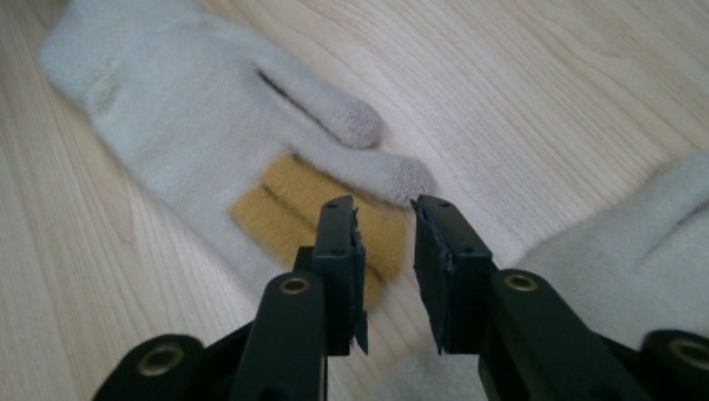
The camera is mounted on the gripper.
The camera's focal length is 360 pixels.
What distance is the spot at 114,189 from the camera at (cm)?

16.7cm

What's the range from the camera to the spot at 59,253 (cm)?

15.9cm

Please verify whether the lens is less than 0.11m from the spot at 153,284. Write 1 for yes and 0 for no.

0

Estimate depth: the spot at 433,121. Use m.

0.167m

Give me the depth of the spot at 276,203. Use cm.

15.5cm

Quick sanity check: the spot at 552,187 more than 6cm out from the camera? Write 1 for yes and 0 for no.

1

